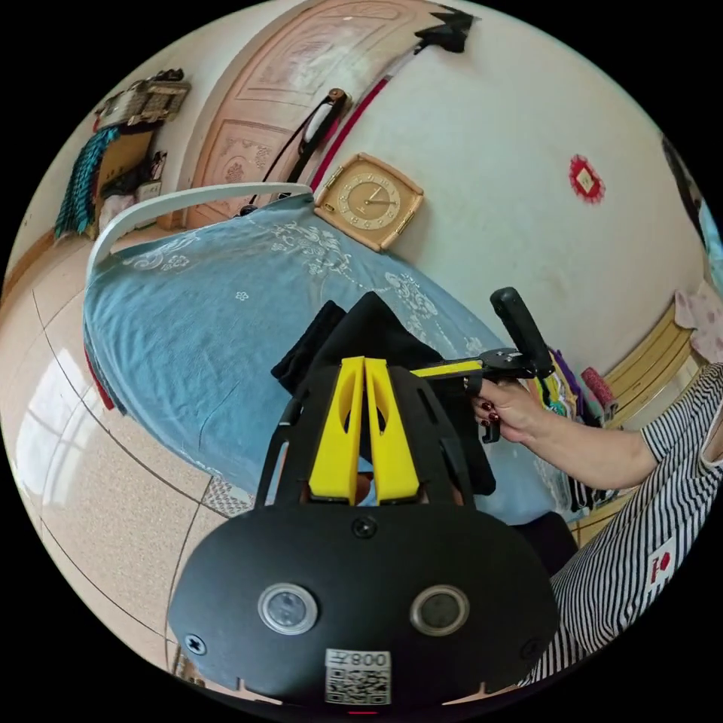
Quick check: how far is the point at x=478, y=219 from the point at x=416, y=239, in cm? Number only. 46.4
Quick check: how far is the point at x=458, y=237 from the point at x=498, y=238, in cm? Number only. 29.2
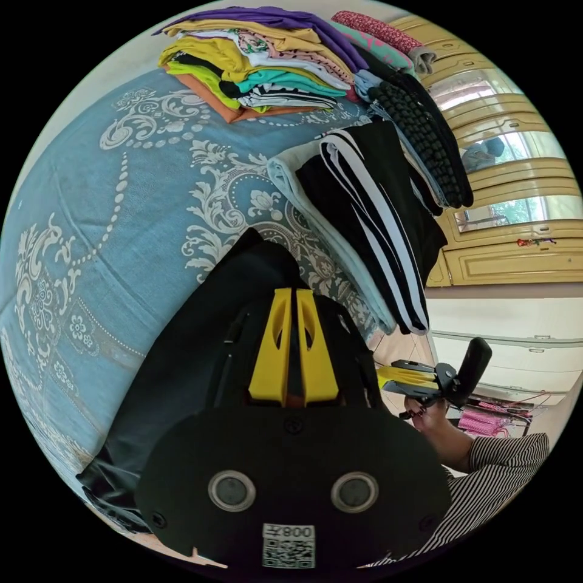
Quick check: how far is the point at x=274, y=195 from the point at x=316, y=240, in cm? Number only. 13.2
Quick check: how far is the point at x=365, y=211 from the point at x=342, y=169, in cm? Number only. 7.3
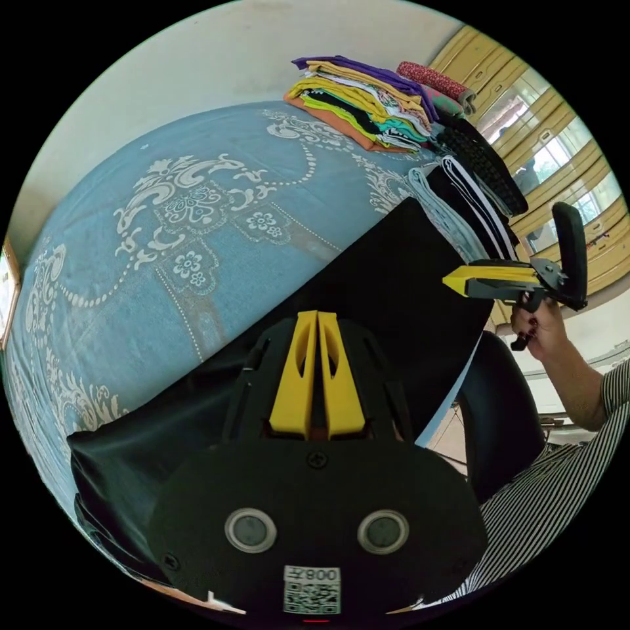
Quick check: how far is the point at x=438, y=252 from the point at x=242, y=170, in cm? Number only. 58.0
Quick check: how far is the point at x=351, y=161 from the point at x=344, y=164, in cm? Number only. 4.7
